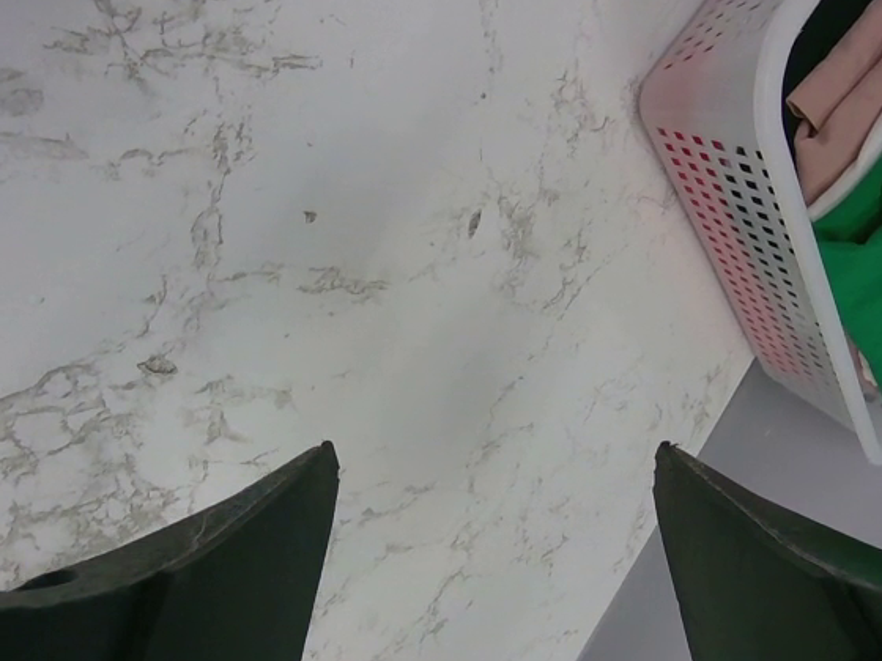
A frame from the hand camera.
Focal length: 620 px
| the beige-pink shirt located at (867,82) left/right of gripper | right |
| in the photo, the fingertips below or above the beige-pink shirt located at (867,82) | below |
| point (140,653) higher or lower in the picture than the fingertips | lower |
